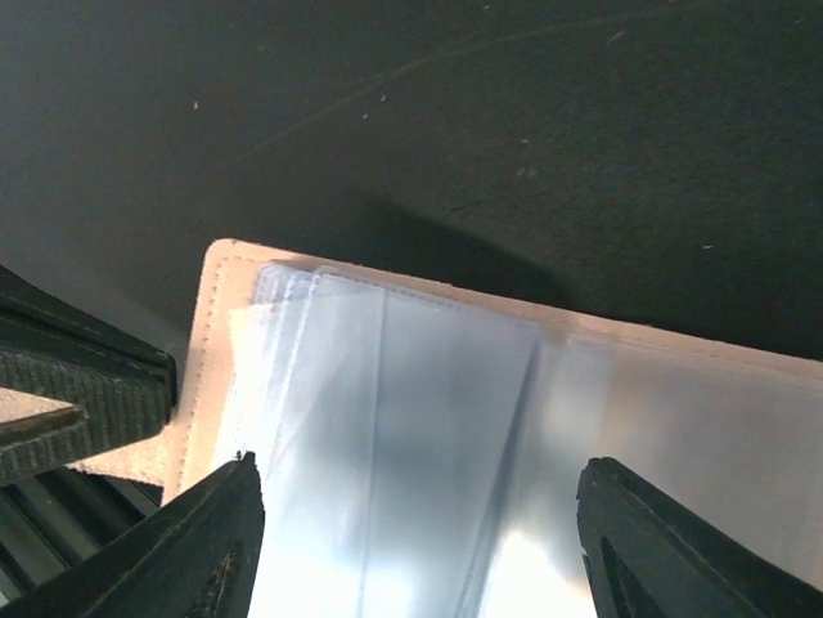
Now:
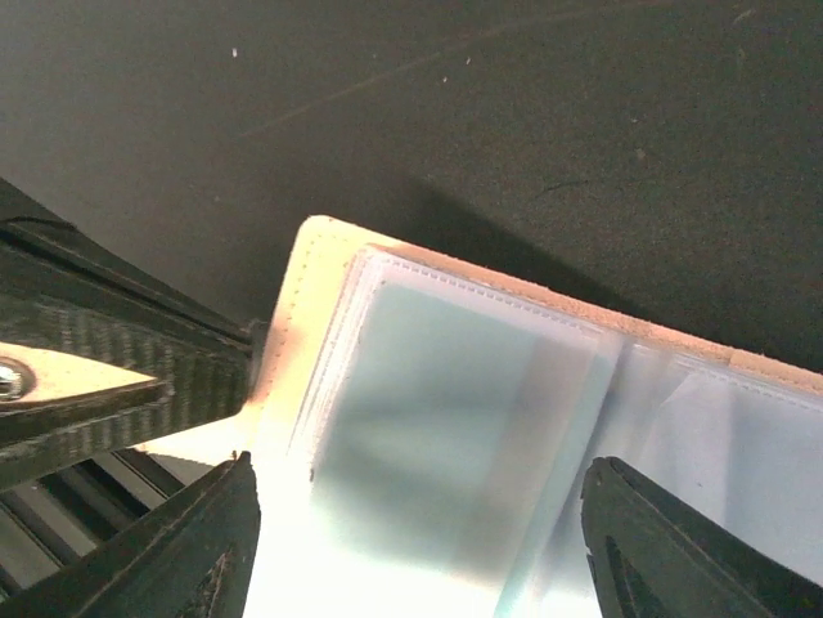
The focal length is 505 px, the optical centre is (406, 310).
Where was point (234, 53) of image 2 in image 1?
[197, 105]
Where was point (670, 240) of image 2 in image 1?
[561, 250]
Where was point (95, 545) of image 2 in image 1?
[96, 551]
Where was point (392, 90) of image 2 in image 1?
[323, 129]
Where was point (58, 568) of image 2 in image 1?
[65, 569]
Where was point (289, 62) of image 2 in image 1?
[240, 110]
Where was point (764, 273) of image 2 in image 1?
[646, 277]
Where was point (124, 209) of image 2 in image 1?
[114, 248]
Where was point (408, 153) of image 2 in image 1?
[337, 185]
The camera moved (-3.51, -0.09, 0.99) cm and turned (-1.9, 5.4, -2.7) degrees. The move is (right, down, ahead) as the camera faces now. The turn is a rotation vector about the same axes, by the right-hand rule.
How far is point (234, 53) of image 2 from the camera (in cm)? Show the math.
Same point in image 1: (197, 105)
Lens distortion: small
Corrected for the turn = (197, 105) rotated by (1.9, -5.4, 2.7) degrees = (146, 64)
Disparity in x = 146 - 234 = -88 px
Pixels from centre = 146 - 406 = -260 px
Depth = (focal length · move right - pixels from centre · move ahead) / disparity = (505 · (-3.51) - (-260) · 0.99) / (-88) = (-1772.55 - (-257.4)) / (-88) = -1515.15 / (-88) = 17.2 cm
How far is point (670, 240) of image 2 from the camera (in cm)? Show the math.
Same point in image 1: (561, 250)
Lens distortion: small
Corrected for the turn = (561, 250) rotated by (1.9, -5.4, 2.7) degrees = (514, 241)
Disparity in x = 514 - 670 = -156 px
Pixels from centre = 514 - 406 = 108 px
Depth = (focal length · move right - pixels from centre · move ahead) / disparity = (505 · (-3.51) - 108 · 0.99) / (-156) = (-1772.55 - 106.92) / (-156) = -1879.47 / (-156) = 12.0 cm
